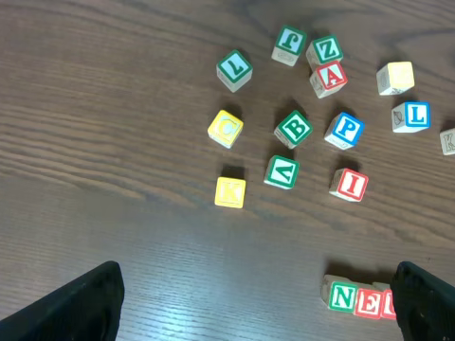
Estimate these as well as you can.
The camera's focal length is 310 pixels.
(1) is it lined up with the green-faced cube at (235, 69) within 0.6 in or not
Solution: Nope
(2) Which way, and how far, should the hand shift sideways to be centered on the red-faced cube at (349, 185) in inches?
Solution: The arm's lateral step to align the jaws with the red-faced cube at (349, 185) is 4.1 in right.
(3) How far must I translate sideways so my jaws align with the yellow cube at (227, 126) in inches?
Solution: The side-to-side move that centers the gripper on the yellow cube at (227, 126) is 1.2 in left.
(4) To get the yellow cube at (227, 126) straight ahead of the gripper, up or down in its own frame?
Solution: In the gripper's own frame, pointing straight at the yellow cube at (227, 126) requires the gripper to move down.
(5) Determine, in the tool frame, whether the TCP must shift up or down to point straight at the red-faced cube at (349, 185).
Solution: To aim directly at the red-faced cube at (349, 185), the end effector must shift, in its own frame, down.
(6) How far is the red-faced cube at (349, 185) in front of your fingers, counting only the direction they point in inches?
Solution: The approach depth from the fingertips to the red-faced cube at (349, 185) is about 9.1 in.
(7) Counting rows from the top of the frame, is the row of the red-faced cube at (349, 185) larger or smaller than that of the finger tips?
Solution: The row number is smaller for the red-faced cube at (349, 185).
